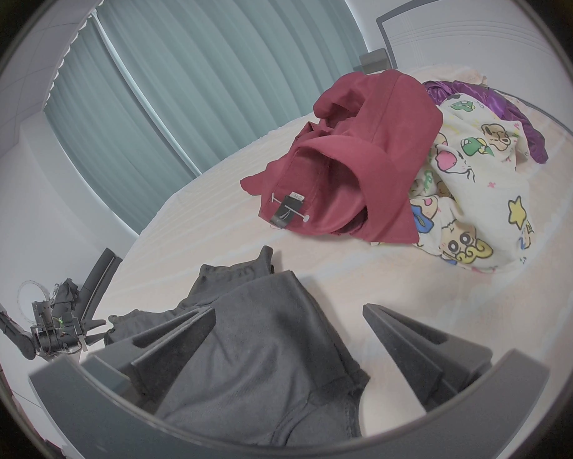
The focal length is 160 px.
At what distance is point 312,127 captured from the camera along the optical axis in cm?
23.1

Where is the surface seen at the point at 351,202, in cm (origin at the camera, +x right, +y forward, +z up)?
(5.1, 12.2, 2.1)

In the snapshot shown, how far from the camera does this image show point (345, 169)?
0.114 m

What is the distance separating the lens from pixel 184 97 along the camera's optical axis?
92.6 cm

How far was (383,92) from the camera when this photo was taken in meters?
0.111

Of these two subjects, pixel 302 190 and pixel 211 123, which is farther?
pixel 211 123

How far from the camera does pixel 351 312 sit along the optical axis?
116 millimetres

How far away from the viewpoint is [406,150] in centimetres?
9.7

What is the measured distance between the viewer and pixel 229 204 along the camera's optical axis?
0.388 metres

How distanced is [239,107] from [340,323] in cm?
145.3

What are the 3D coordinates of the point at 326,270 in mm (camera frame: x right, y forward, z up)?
(39, 152, -40)

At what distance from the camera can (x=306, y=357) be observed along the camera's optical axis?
0.330 feet

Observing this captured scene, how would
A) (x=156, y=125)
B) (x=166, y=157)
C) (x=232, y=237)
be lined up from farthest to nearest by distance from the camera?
(x=166, y=157)
(x=156, y=125)
(x=232, y=237)

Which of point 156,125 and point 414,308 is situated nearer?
point 414,308

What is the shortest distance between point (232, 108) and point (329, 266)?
4.641 ft

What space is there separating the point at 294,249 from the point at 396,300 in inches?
4.63

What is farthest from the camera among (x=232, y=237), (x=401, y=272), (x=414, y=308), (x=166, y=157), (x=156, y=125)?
(x=166, y=157)

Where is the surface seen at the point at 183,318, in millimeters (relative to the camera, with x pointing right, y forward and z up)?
(-52, 66, -45)

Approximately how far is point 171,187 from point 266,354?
1.892 m

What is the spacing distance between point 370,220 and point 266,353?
5.23 inches

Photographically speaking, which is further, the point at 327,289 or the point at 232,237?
the point at 232,237

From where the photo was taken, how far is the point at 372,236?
0.401ft

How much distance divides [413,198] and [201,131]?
1543 millimetres
